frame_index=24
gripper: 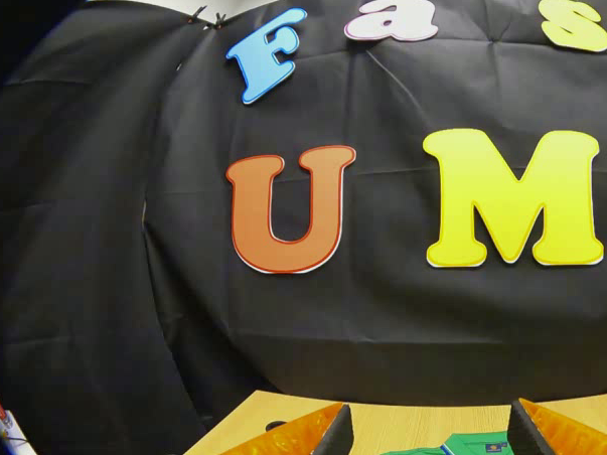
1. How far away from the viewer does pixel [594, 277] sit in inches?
15.2 inches
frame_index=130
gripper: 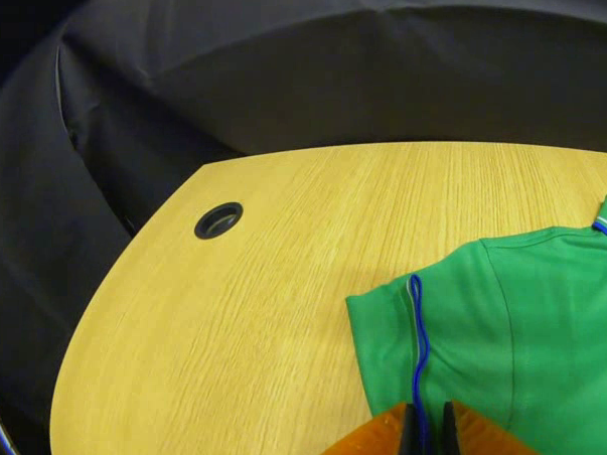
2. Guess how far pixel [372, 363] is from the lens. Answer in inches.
5.6 inches
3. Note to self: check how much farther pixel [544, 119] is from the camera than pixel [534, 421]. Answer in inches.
5.7 inches
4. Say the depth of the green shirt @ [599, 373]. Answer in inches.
3.3 inches
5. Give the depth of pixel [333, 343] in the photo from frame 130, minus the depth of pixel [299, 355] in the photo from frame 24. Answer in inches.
-18.1 inches
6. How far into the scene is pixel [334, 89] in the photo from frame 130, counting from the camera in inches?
11.8 inches
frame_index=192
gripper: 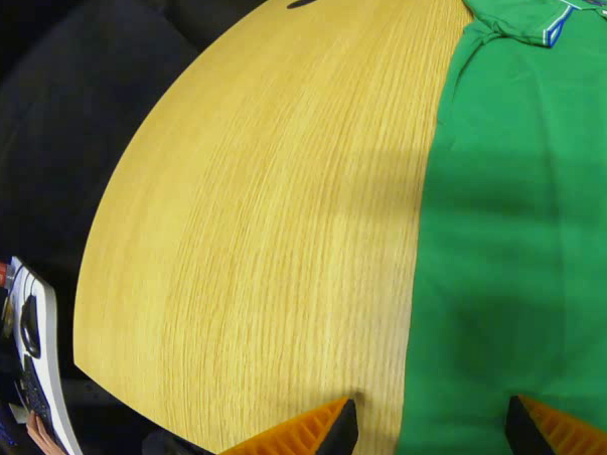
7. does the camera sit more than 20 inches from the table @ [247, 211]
nope
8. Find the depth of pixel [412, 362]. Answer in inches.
5.2 inches
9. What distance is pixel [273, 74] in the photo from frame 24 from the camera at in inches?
29.2 inches
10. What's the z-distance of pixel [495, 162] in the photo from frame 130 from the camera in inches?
9.8 inches
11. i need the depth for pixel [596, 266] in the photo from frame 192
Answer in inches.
4.1 inches
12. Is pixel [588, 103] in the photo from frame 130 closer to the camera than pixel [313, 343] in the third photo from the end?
yep
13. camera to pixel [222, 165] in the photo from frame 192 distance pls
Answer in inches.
10.0 inches
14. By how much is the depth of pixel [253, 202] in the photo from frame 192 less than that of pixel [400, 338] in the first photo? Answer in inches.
12.3 inches
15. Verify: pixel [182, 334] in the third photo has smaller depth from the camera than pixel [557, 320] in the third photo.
nope
